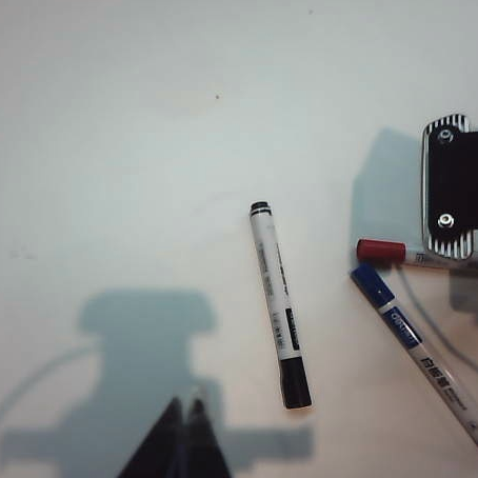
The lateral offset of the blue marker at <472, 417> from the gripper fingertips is 163 millimeters right.
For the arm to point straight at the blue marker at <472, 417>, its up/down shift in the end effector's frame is 179 millimeters down.
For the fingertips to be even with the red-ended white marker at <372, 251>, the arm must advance 225 millimeters.
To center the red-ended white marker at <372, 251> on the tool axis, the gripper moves 106 millimeters right and 101 millimeters down.
